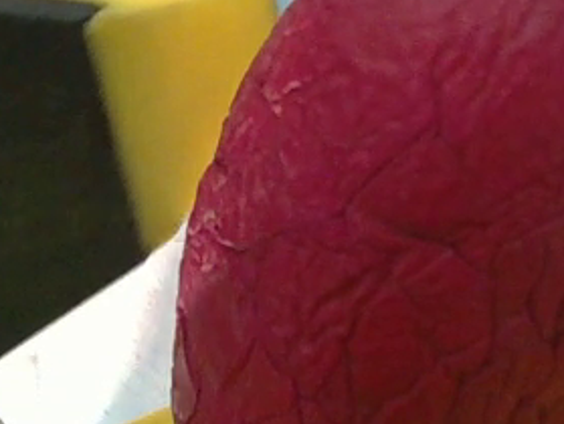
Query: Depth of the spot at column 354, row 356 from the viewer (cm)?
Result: Around 5.7 cm.
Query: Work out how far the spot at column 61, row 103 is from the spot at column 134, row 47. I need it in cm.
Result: Looks like 1.0 cm.
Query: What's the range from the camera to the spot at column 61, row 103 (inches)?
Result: 3.6 in.
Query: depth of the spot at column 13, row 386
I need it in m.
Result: That's 0.529 m.
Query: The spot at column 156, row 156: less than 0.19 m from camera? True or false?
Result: true
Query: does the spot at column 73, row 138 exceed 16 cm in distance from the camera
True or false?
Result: false
